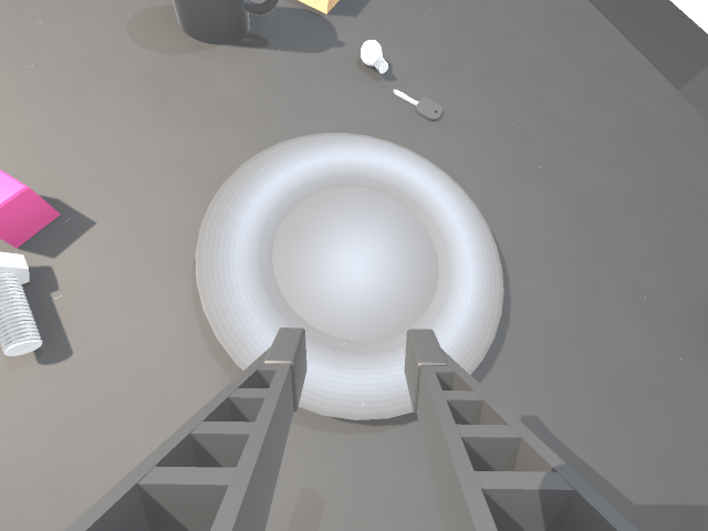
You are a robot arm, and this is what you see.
| farther from lens, the key near (423, 106) or the plate near (349, 267) | key |
| camera-to-cube near (21, 211) distance (cm) | 20.0 |
| the bolt near (16, 308) depth (cm) | 18.2 |
| viewer distance to the bulb near (373, 55) (cm) | 33.9 |
| which nearer the spot at (194, 62) vs the spot at (604, 76) | spot at (194, 62) |
